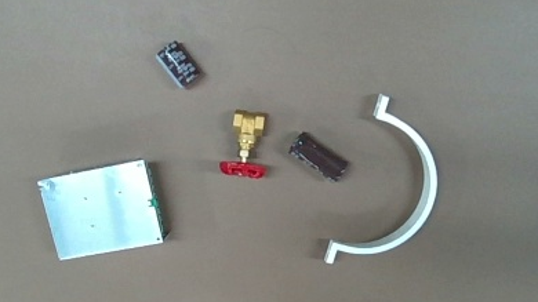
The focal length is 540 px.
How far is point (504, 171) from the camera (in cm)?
59.5
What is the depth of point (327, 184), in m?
0.619
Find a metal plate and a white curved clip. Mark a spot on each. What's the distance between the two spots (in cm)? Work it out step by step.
Metal plate: pixel (102, 208), depth ≈ 61.3 cm
White curved clip: pixel (415, 221), depth ≈ 59.5 cm
Difference in the image plane ≈ 35.3 cm
Depth difference = 61.3 - 59.5 = 1.8 cm
Distance = √(difference in the image plane² + depth difference²) = √(35.3² + 1.8²) = 35.3 cm
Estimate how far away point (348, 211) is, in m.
0.622
